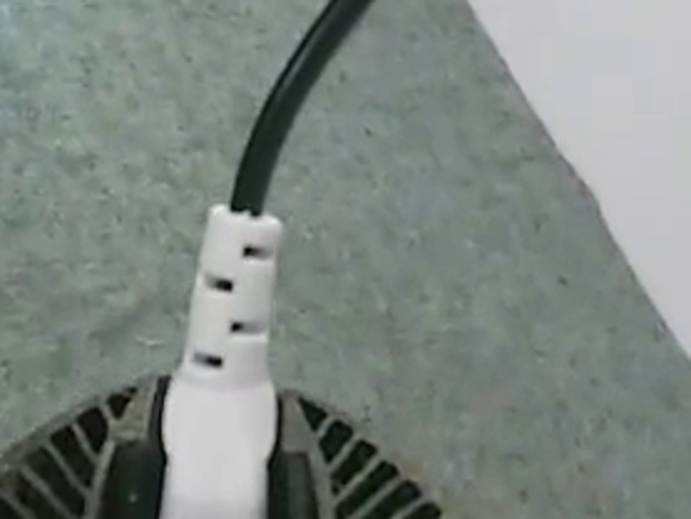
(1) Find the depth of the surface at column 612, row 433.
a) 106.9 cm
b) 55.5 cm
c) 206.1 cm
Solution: b
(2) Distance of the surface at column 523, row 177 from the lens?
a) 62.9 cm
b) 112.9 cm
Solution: a
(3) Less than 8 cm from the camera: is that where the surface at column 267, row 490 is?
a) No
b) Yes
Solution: a
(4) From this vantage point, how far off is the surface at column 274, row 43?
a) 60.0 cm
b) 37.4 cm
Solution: a
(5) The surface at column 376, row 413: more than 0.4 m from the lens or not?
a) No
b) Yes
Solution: b
